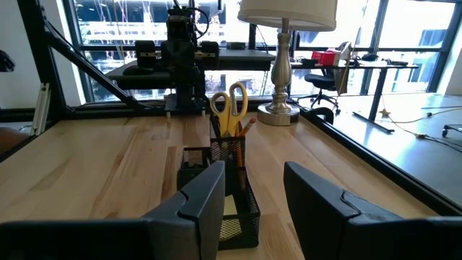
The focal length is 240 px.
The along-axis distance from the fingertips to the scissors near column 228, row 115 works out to 29 cm.
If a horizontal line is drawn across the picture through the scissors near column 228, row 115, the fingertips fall below it.
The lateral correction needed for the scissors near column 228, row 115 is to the left.
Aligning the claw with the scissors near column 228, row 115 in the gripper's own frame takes 2 cm left and 6 cm down.
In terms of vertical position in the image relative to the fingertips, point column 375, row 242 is further down.
